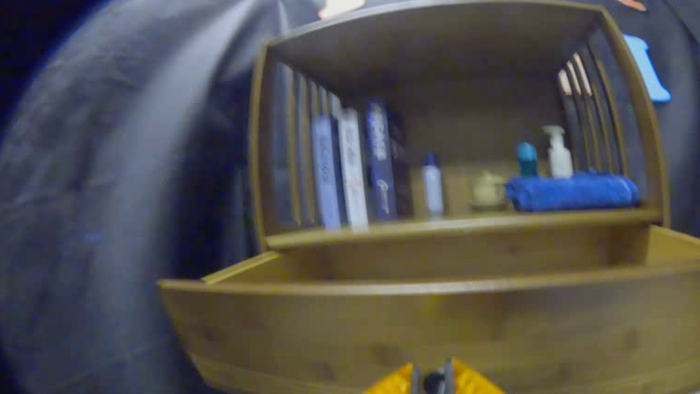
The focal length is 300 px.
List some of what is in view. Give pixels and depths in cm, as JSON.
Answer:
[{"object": "small bottle", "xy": [433, 185], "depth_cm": 55.9}, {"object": "drawer", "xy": [474, 319], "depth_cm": 12.2}, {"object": "wooden cabinet", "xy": [455, 114], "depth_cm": 64.7}, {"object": "folded blue towel", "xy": [572, 191], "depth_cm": 30.4}, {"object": "pump bottle", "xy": [558, 153], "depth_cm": 48.6}]

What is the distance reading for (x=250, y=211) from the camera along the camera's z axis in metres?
0.825

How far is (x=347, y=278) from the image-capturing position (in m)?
0.430

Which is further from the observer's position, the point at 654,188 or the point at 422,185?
the point at 422,185

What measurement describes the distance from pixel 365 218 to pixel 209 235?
428 millimetres

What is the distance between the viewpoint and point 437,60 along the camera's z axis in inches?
21.85

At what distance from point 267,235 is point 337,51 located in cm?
38.4

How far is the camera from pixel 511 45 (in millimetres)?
458

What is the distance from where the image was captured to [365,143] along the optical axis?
0.565 meters

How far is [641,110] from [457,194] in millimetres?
435

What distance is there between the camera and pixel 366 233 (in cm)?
34.6

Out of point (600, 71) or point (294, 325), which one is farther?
point (600, 71)

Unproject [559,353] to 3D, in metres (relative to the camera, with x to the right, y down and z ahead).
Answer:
(0.101, 0.088, 0.105)

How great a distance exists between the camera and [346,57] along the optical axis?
0.532 metres

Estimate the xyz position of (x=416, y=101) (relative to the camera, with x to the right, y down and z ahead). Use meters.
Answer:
(0.141, -0.263, 0.682)

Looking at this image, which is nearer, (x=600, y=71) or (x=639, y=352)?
(x=639, y=352)

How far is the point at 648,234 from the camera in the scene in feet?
0.708

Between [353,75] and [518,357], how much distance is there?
25.50 inches
